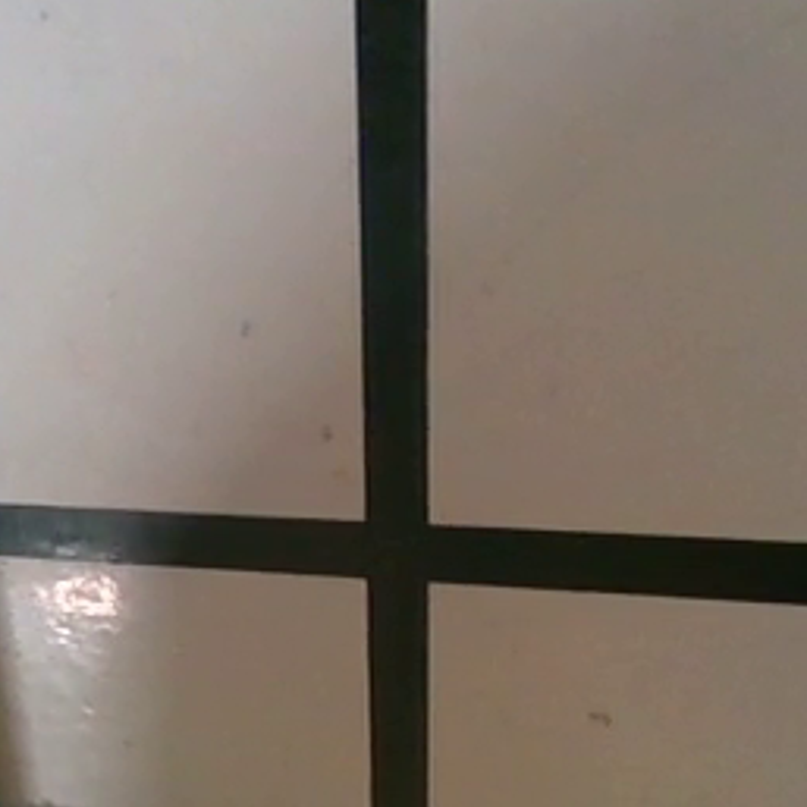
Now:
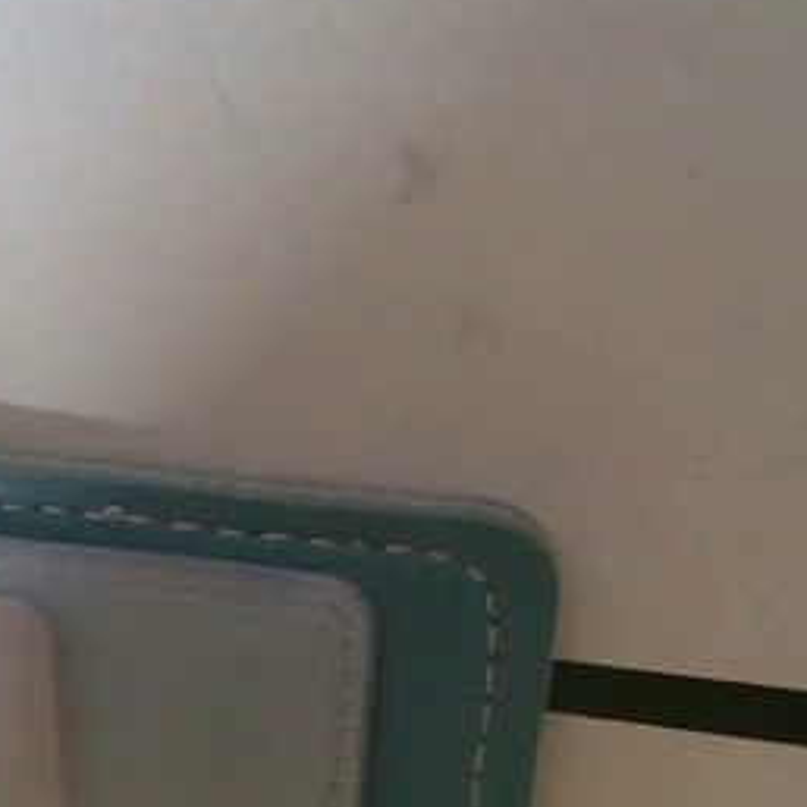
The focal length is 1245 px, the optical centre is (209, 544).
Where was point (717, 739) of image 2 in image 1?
[188, 574]
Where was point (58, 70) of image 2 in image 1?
out of view
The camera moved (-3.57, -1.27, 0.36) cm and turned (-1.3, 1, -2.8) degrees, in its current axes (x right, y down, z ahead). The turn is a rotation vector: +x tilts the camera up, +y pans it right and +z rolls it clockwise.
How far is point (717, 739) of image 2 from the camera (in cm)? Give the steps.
In image 1: (188, 574)
Lens distortion: small
Corrected for the turn = (188, 574) rotated by (1.3, -1, 2.8) degrees = (166, 544)
Disparity in x = 166 - 717 = -551 px
Pixels from centre = 166 - 209 = -43 px
Depth = (focal length * move right - pixels from centre * move ahead) / disparity = (1245 * (-3.57) - (-43) * 0.36) / (-551) = (-4444.65 - (-15.48)) / (-551) = -4429.17 / (-551) = 8.0 cm
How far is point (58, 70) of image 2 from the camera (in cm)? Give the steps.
In image 1: out of view, so can't triangulate
Depth ≈ 7.6 cm
